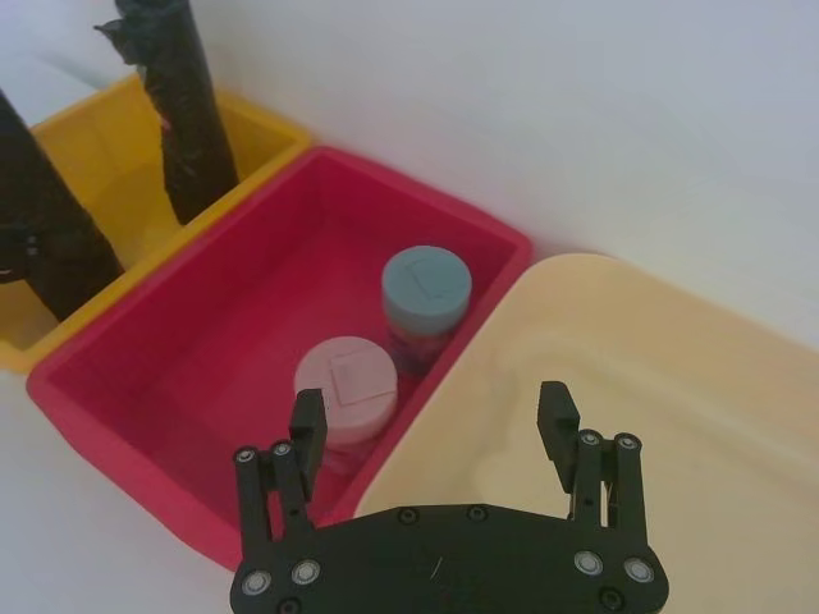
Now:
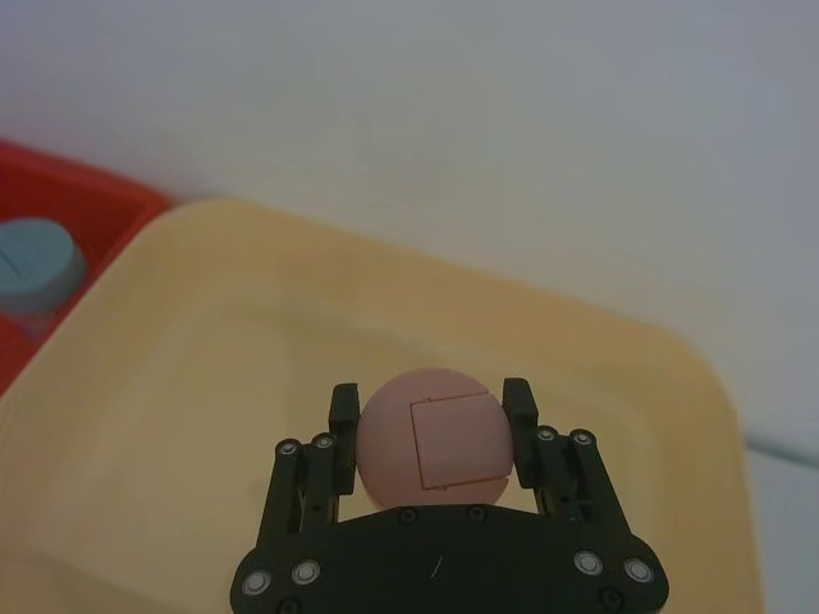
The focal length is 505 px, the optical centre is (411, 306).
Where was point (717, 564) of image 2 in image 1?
out of view
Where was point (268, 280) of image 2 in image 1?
[597, 337]
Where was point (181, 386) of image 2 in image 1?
[507, 427]
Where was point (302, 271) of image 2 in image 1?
[642, 336]
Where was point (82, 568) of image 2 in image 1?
hidden
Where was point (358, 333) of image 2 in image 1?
[687, 412]
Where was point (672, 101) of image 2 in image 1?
out of view
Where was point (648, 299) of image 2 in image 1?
out of view
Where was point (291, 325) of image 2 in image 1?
[614, 388]
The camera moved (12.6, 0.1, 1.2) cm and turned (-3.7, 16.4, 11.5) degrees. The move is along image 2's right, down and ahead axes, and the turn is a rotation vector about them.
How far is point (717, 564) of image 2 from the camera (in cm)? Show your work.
In image 1: out of view, so can't triangulate
Estimated depth ≈ 25.4 cm
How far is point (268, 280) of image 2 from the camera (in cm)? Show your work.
In image 1: (597, 337)
Lens distortion: small
With the camera's turn undone = (597, 337) rotated by (3.7, -16.4, -11.5) degrees = (445, 282)
Parallax in x = 445 − 268 = 177 px
Pixels from centre = 445 − 411 = 34 px
Depth = (focal length × move right − pixels from centre × move ahead) ÷ parallax = (505 × 12.6 − 34 × 1.2) ÷ 177 = (6363 − 40.8) ÷ 177 = 6322.2 ÷ 177 = 35.7 cm
